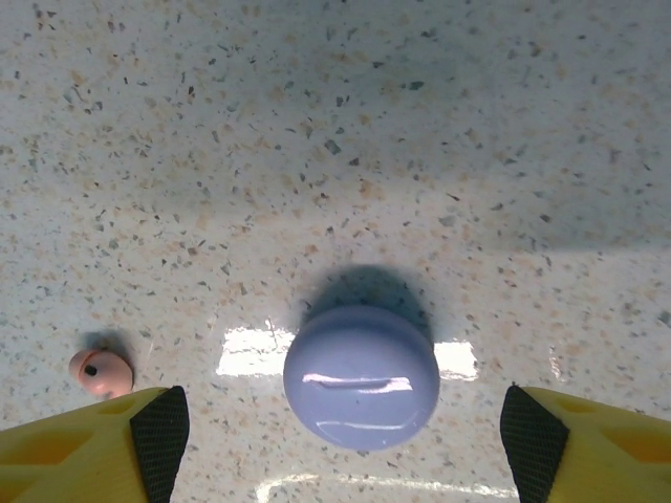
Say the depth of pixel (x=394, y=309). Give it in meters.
0.134
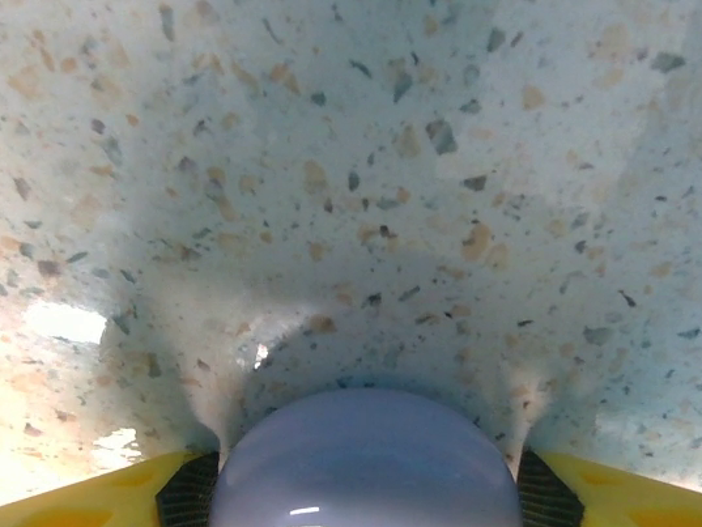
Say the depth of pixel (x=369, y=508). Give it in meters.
0.070
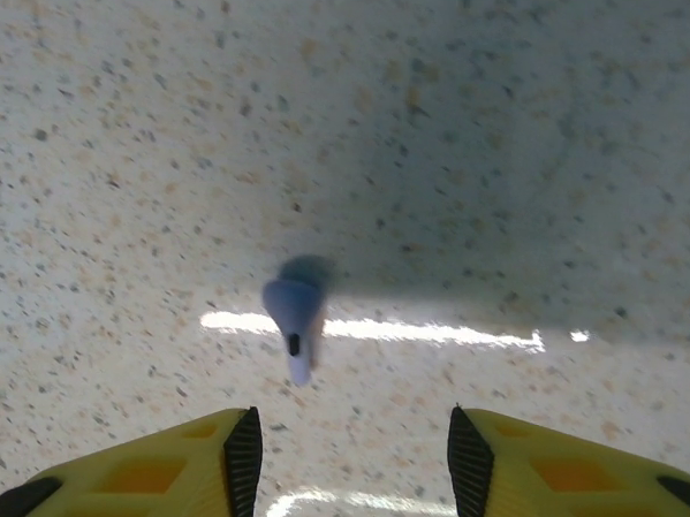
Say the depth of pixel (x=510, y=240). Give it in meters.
0.109
